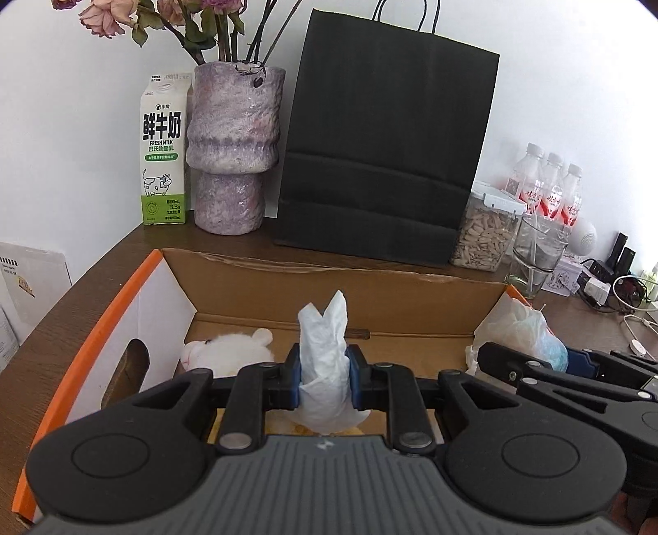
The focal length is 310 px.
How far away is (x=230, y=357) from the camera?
0.583ft

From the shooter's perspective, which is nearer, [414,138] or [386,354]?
[386,354]

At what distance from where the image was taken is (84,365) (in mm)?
123

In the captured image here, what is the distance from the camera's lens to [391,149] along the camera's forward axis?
370mm

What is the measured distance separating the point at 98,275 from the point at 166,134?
21.8cm

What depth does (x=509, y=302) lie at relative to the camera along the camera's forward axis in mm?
266

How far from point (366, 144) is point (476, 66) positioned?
19.1 cm

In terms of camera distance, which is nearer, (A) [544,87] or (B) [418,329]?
(B) [418,329]

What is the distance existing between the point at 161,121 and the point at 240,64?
14.6cm

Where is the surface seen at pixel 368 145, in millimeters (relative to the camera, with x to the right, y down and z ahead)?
(54, -167, 369)

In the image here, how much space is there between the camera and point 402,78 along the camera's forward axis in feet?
1.068

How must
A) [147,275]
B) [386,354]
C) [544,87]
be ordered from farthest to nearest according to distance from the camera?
[544,87] → [386,354] → [147,275]

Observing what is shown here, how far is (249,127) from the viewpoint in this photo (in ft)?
1.145

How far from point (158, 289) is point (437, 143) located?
36.3cm

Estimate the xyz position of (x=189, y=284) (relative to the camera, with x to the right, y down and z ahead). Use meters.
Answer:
(-0.120, 0.008, 0.252)

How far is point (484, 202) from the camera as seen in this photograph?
1.278 feet

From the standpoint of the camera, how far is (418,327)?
0.963ft

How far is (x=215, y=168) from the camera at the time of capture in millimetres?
363

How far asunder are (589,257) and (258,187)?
69.9cm

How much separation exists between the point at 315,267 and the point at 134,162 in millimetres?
467

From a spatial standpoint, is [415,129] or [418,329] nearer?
[418,329]

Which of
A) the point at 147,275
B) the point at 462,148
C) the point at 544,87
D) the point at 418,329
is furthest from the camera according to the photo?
the point at 544,87

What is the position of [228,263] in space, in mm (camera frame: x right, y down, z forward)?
(-80, -10, 242)
